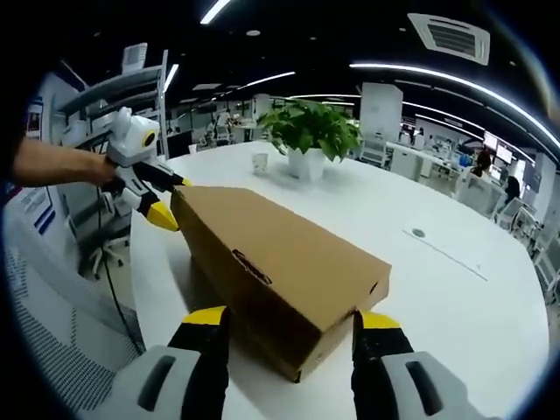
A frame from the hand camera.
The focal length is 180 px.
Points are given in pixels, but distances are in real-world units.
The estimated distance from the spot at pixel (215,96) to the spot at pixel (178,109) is 1.40 metres.
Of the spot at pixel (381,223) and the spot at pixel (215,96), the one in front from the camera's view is the spot at pixel (381,223).
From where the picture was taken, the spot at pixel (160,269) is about 0.28 metres away.
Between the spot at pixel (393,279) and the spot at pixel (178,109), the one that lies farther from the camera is the spot at pixel (178,109).
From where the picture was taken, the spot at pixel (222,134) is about 4.75 metres away.
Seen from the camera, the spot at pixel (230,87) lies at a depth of 4.81 metres.
